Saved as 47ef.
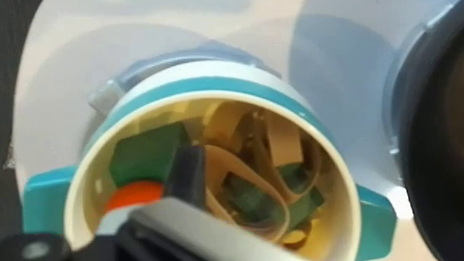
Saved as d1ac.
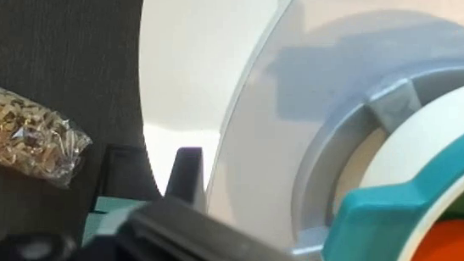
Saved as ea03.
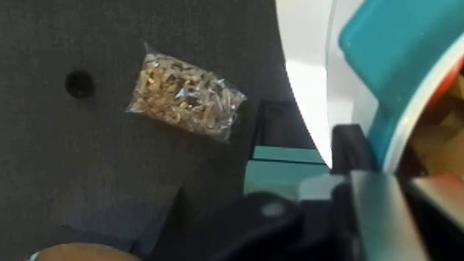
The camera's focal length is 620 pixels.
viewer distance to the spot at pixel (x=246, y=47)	1.50 m
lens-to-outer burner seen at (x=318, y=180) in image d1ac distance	0.25 m
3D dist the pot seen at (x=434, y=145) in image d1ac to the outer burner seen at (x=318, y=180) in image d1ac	0.07 m
